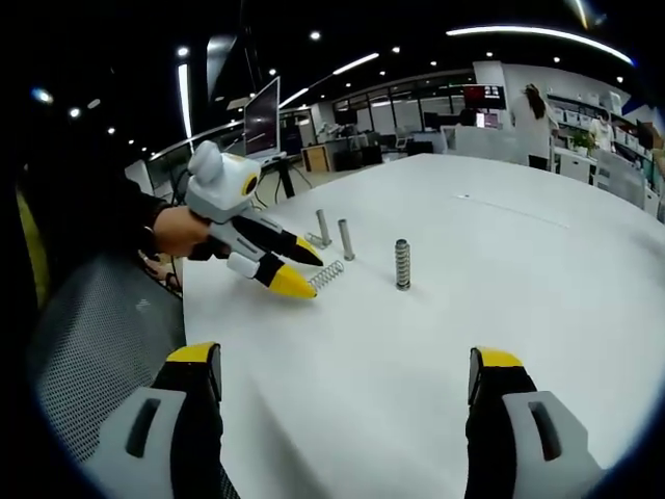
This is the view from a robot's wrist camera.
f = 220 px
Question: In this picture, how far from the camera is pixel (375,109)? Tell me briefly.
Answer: The z-distance from the camera to pixel (375,109) is 537.8 cm.

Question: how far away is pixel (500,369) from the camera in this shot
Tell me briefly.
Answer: The camera sees pixel (500,369) at a depth of 6.6 cm.

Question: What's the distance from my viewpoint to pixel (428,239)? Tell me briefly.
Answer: The z-distance from the camera to pixel (428,239) is 31.8 cm.

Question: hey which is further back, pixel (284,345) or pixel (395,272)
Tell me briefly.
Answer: Of pixel (284,345) and pixel (395,272), the more remote from the camera is pixel (395,272).

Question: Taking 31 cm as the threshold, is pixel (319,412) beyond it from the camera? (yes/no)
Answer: no

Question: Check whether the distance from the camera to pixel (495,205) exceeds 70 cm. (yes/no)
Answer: no

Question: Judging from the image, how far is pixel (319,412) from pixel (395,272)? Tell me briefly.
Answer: distance from pixel (319,412) to pixel (395,272) is roughly 18.4 cm

